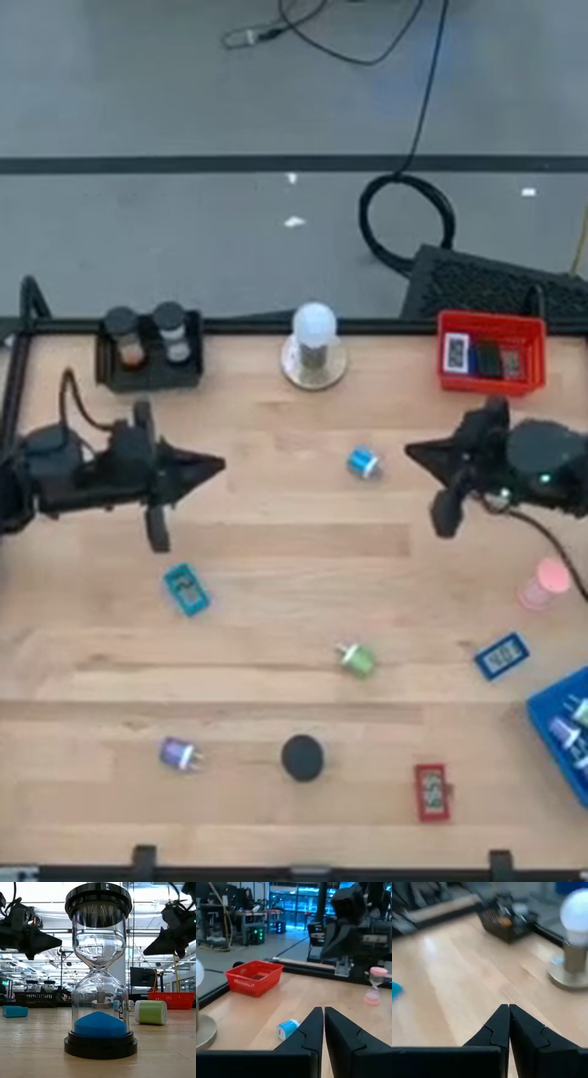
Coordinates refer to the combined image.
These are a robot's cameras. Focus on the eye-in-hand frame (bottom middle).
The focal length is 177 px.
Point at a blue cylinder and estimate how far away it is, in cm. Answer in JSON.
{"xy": [288, 1028], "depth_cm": 32.1}
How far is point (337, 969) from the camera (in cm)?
67.6
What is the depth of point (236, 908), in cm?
387.8
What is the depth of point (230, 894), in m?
3.72
